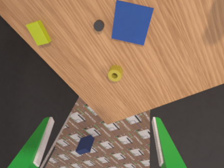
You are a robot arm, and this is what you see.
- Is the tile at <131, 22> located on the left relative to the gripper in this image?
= no
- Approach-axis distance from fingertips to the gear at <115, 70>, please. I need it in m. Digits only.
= 0.212
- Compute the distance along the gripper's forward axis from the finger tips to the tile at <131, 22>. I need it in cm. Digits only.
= 23.4
